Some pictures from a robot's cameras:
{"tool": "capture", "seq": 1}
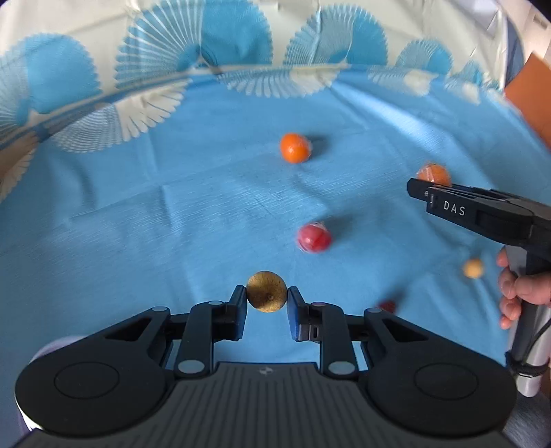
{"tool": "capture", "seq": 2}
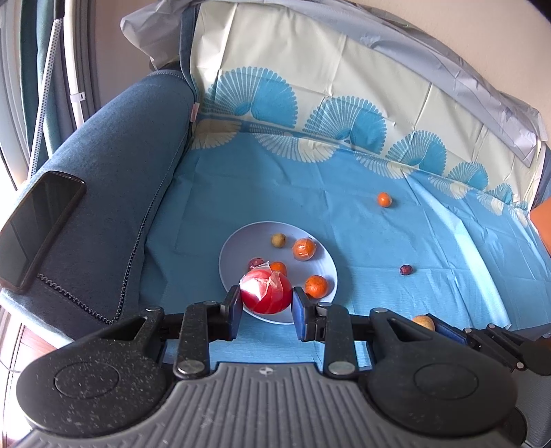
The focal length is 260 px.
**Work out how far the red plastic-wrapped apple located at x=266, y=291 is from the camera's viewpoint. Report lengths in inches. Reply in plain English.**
From where the picture was taken, the red plastic-wrapped apple located at x=266, y=291 is about 5.4 inches away.

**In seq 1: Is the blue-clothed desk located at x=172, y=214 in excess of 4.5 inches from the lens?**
yes

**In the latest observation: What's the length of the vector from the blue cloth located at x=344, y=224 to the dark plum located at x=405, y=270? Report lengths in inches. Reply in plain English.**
Measured point to point, the blue cloth located at x=344, y=224 and the dark plum located at x=405, y=270 are 6.6 inches apart.

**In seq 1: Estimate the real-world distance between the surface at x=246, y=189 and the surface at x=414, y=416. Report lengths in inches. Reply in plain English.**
As the crow flies, the surface at x=246, y=189 to the surface at x=414, y=416 is 10.3 inches.

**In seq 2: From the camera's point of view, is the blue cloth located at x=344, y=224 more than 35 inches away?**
no

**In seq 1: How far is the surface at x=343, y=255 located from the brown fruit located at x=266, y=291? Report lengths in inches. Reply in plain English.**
Going straight from the surface at x=343, y=255 to the brown fruit located at x=266, y=291 covers 5.2 inches.

